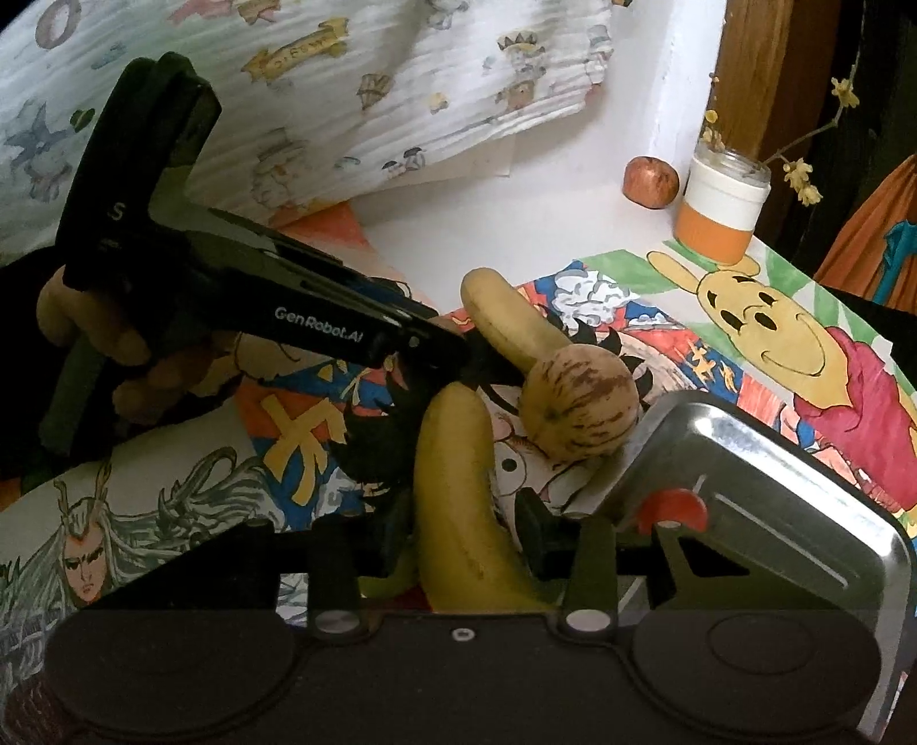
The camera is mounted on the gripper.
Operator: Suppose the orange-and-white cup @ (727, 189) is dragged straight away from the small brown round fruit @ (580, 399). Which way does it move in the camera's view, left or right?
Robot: Right
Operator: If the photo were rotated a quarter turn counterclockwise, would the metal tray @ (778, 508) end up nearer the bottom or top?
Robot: Top
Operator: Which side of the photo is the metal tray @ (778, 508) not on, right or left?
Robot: Left
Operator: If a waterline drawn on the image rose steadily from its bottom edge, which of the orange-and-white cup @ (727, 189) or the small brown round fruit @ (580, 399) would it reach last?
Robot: The orange-and-white cup
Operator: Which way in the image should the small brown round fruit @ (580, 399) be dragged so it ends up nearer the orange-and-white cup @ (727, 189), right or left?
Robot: Right
